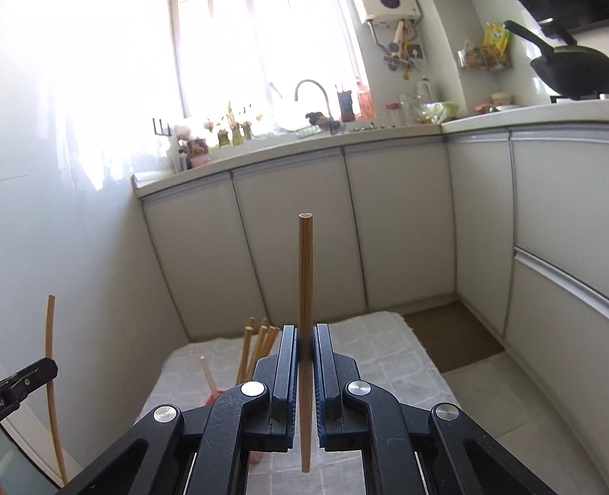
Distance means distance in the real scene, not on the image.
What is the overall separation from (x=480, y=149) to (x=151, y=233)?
3.876 ft

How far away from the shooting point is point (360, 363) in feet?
1.684

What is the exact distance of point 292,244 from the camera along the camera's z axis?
100.5 centimetres

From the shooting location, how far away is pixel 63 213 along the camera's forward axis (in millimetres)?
545

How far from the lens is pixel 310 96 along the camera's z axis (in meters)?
1.180

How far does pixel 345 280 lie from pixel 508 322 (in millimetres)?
608

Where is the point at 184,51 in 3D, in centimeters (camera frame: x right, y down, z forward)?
(-74.2, -125.6, 129.0)

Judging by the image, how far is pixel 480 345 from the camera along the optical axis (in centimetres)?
84.3

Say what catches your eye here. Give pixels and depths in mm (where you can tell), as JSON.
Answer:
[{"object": "pink utensil holder", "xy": [210, 399]}, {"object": "grey checked cloth", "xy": [381, 350], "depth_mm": 531}]

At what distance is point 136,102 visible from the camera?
36.38 inches

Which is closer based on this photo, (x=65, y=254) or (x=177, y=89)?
(x=65, y=254)

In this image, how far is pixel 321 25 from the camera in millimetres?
1262

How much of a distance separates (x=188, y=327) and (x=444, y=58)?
175.9 cm

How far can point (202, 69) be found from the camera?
1340 mm

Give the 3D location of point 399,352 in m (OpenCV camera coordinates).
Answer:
(0.184, 0.187, 0.513)

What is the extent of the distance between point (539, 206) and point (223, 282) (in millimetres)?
1053

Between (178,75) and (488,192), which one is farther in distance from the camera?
(178,75)

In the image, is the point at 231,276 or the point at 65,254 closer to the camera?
the point at 65,254
